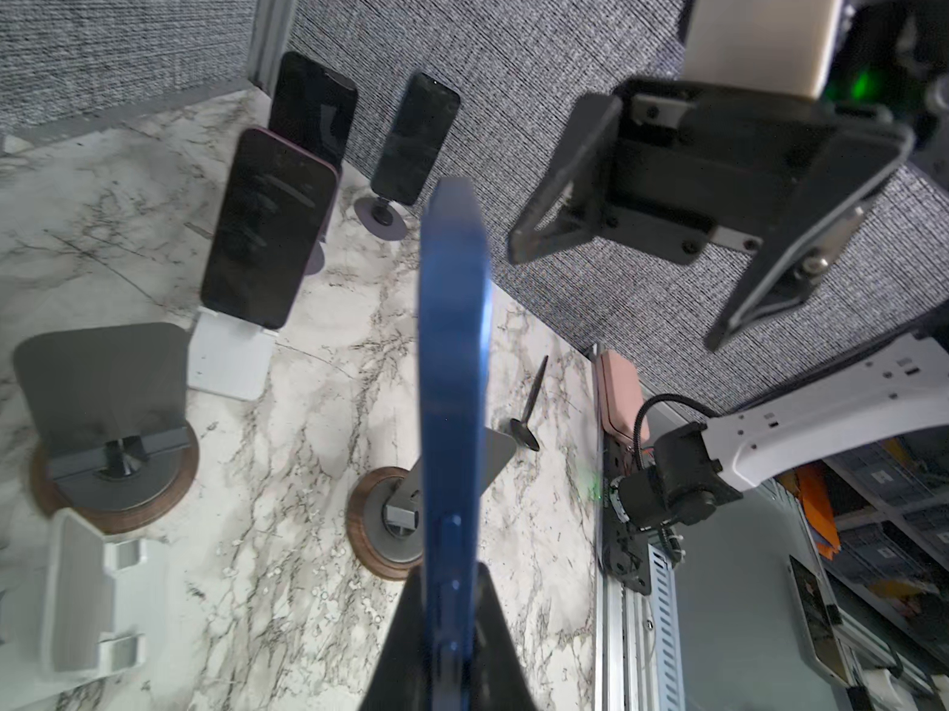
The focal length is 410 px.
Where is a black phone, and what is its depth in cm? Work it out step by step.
Location: (283, 184)
Opposite edges: (237, 317), (295, 145)
Apparent size = √((295 - 237)² + (317 - 145)²) = 182 px
Physical size ≈ 14.6 cm
Distance = focal length × physical size / apparent size = 410 × 14.6 / 182 = 32.9 cm
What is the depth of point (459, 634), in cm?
6.2
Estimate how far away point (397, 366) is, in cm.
47.9
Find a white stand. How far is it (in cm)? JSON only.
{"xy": [230, 348], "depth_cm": 37.0}
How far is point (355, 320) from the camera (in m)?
0.480
